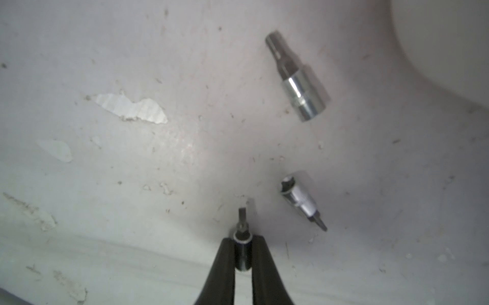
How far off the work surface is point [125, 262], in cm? 0.0
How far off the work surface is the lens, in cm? 7.9
